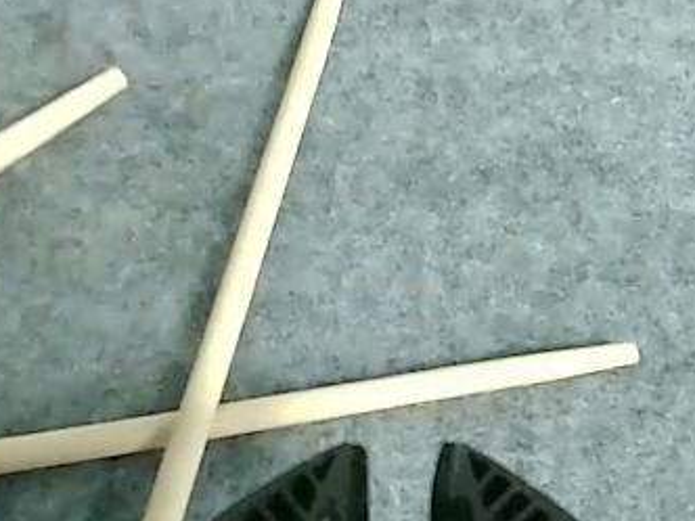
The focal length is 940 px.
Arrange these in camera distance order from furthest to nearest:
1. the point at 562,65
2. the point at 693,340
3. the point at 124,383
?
1. the point at 562,65
2. the point at 693,340
3. the point at 124,383

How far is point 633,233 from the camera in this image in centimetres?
19.2

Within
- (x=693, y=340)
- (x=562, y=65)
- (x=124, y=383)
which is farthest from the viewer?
(x=562, y=65)

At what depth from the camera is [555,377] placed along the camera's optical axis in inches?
6.87

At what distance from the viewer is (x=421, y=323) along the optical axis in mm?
176

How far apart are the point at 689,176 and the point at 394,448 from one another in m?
0.09

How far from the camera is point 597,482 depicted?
0.17 metres

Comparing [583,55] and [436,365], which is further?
[583,55]

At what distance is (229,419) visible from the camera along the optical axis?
0.531ft

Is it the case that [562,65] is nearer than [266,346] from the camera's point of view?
No

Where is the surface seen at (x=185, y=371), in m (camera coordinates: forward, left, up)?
(0.166, 0.028, -0.019)

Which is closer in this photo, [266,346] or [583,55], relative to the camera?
[266,346]

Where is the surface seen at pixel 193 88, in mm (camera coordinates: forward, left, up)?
(190, 30, 34)

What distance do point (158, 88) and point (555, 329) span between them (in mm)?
91

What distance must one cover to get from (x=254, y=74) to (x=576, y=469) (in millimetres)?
100

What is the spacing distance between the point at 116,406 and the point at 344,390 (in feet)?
0.13

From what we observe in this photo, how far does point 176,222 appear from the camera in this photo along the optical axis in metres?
0.18

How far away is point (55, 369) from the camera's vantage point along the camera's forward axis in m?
0.16

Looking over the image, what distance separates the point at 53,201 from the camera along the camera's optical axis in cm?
17.6

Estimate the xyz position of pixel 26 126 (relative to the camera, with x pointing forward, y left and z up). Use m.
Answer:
(0.180, 0.058, 0.024)

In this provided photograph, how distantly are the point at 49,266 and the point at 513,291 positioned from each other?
3.36 inches

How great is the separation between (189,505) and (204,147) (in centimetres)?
6.8

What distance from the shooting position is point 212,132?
187 millimetres
